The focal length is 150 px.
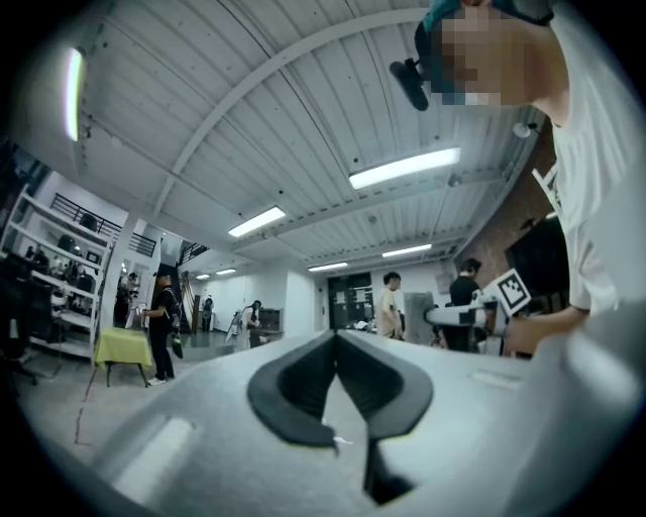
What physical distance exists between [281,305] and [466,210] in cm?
525.7

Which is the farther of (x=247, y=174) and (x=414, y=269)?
(x=414, y=269)

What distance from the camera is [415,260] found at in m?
4.85

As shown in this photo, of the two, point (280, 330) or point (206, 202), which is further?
point (280, 330)

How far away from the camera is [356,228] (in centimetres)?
341.7

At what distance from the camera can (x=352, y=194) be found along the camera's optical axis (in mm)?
2349

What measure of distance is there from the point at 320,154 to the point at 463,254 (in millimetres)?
4924

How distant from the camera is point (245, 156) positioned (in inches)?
61.00

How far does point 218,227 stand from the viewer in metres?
2.95

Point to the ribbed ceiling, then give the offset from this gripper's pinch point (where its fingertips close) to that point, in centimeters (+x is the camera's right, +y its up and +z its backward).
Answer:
(253, 121), offset (-82.0, 145.3, -106.6)

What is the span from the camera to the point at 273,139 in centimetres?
142.0

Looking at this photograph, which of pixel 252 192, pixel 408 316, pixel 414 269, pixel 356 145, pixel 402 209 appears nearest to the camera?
pixel 408 316

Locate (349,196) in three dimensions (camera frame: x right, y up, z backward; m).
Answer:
(0.296, 0.983, -2.412)

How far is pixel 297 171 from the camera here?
1881 mm

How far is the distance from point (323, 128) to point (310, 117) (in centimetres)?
18.8

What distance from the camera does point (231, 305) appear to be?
15.850 ft

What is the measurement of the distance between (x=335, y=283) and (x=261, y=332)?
302.1 centimetres

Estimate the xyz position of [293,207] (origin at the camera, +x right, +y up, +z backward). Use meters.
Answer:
(-0.687, 0.863, -2.601)
